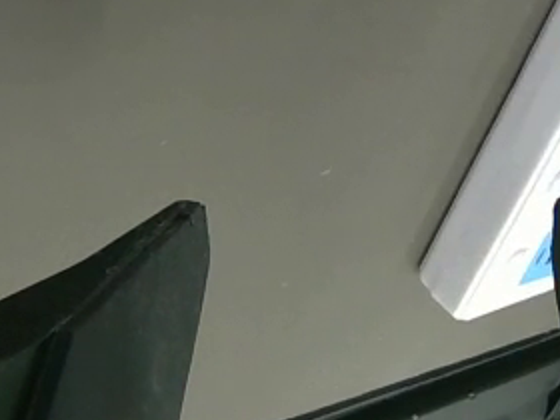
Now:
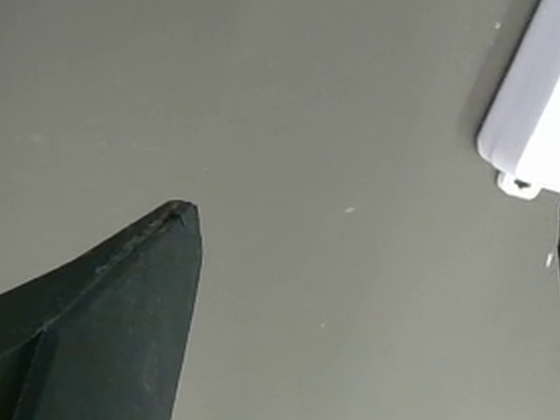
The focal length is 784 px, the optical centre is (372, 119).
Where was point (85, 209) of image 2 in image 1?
[14, 192]
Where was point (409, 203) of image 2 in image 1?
[393, 158]
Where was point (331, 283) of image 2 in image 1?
[299, 242]
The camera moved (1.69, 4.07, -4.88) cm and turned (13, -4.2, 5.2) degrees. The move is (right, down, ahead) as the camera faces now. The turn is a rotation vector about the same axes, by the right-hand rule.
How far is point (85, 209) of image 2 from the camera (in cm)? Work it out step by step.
In image 1: (14, 192)
Lens distortion: small
Corrected for the turn = (14, 192) rotated by (-13, 4.2, -5.2) degrees = (81, 404)
Disparity in y = 404 - 209 = 195 px
Pixels from centre = 404 - 119 = 285 px
Depth = (focal length * move down - pixels from centre * move ahead) / disparity = (784 * 4.07 - 285 * (-4.88)) / 195 = (3190.88 - (-1390.8)) / 195 = 4581.68 / 195 = 23.5 cm
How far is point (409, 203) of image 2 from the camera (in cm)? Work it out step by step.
In image 1: (393, 158)
Lens distortion: small
Corrected for the turn = (393, 158) rotated by (-13, 4.2, -5.2) degrees = (465, 337)
Disparity in y = 337 - 203 = 134 px
Pixels from centre = 337 - 119 = 218 px
Depth = (focal length * move down - pixels from centre * move ahead) / disparity = (784 * 4.07 - 218 * (-4.88)) / 134 = (3190.88 - (-1063.84)) / 134 = 4254.72 / 134 = 31.8 cm
